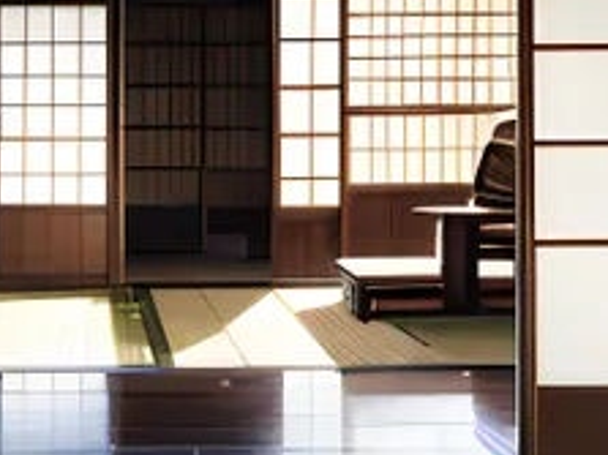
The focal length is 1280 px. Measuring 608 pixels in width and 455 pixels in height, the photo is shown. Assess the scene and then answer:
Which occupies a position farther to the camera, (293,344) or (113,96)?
(113,96)

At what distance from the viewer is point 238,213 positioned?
10.4m

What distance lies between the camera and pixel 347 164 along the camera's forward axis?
8.30m

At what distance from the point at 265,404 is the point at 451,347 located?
57.8 inches

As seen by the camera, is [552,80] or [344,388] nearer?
[552,80]

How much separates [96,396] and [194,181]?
17.9ft

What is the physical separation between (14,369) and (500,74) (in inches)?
167

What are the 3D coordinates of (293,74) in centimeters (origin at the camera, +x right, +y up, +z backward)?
(-8, 100, -835)

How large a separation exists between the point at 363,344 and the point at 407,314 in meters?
0.85

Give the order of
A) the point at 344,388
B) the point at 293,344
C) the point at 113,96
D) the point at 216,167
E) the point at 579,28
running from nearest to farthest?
1. the point at 579,28
2. the point at 344,388
3. the point at 293,344
4. the point at 113,96
5. the point at 216,167

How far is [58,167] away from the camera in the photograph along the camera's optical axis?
8039 millimetres

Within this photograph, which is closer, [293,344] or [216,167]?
[293,344]

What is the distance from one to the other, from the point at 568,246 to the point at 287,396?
1.49 metres

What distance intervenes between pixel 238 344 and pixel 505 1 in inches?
134

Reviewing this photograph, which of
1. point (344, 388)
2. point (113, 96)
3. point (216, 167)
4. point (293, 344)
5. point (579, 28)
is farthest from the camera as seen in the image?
point (216, 167)

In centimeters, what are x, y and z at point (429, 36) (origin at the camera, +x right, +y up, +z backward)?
(80, 124, -832)

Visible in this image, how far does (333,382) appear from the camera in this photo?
5276 millimetres

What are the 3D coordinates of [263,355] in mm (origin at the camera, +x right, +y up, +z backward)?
(-192, -573, -5846)

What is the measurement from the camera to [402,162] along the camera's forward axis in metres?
8.32

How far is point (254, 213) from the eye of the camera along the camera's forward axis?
10.4 m

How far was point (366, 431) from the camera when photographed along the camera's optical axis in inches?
174

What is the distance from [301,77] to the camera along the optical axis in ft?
27.4

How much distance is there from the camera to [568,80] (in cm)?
388
